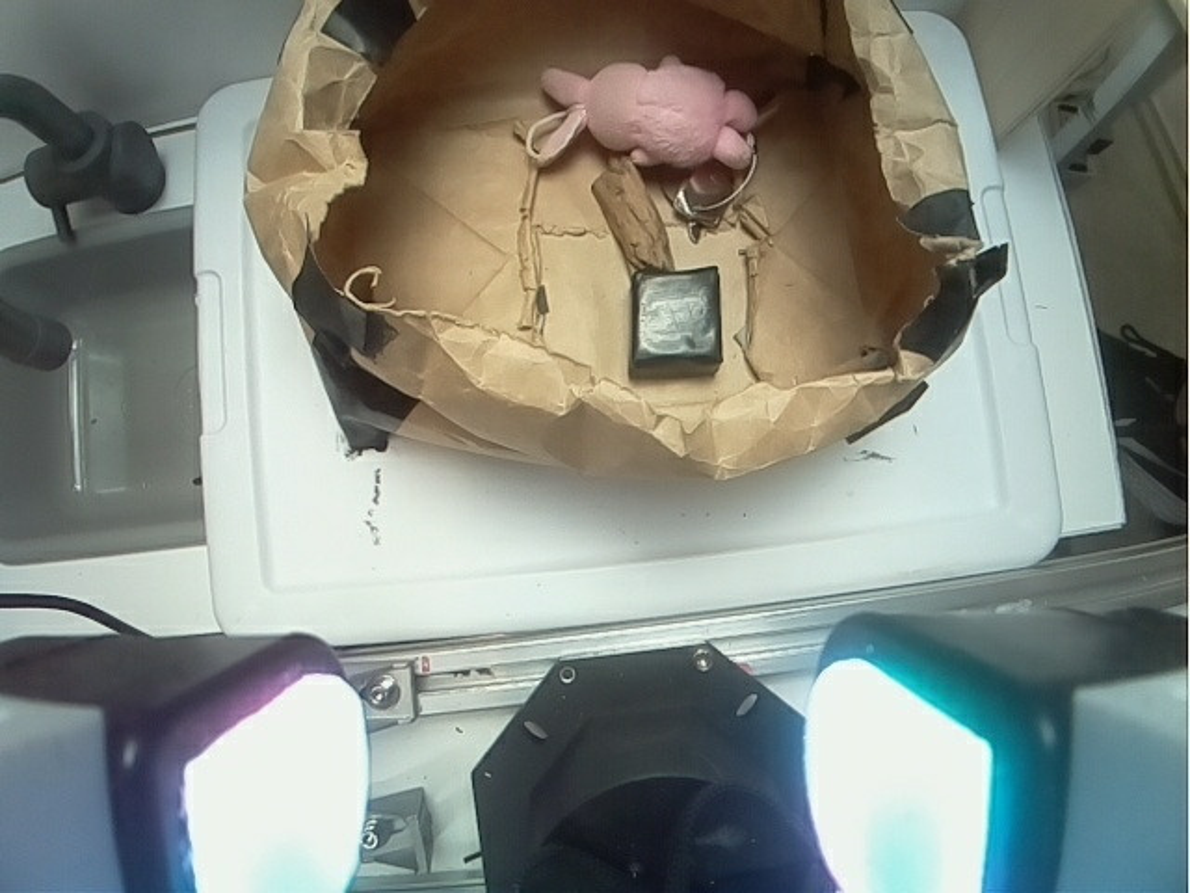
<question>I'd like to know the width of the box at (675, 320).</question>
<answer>Around 3.9 cm</answer>
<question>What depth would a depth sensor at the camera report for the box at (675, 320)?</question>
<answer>Around 27.5 cm</answer>
